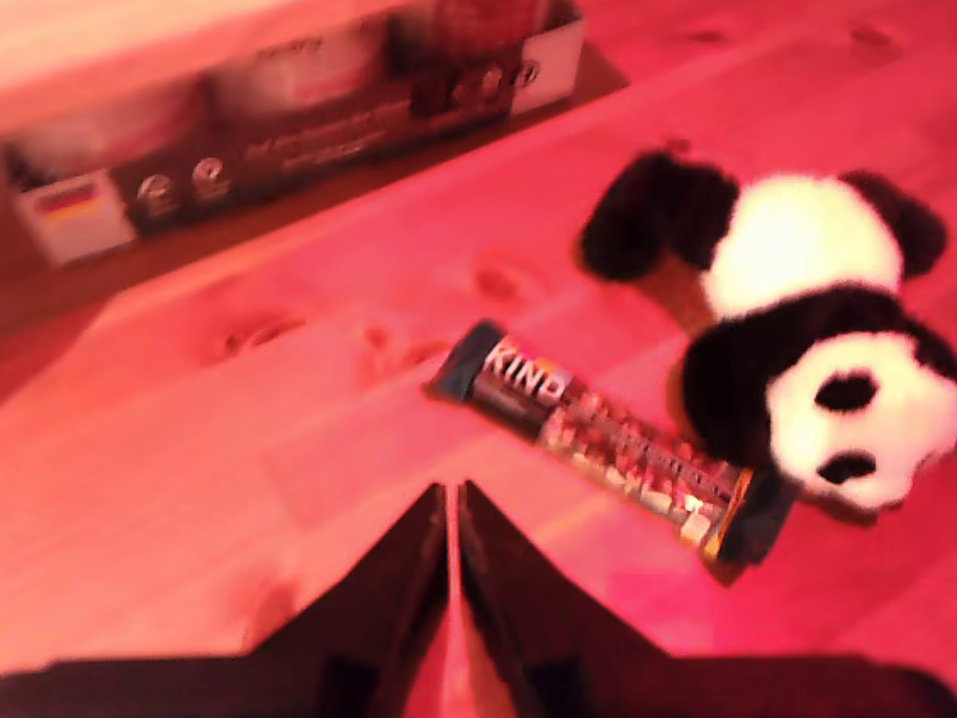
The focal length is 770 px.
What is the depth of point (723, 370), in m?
0.343
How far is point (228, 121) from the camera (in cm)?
38.4
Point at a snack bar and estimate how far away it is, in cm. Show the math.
Pixel: (610, 443)
Opposite edges: (459, 343), (773, 545)
Span in pixels = √((773 - 459)² + (545 - 343)²) = 373 px
Real span ≈ 15.9 cm
Depth = focal length · real span / span in pixels = 770 · 15.9 / 373 = 32.8 cm
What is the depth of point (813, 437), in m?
0.312
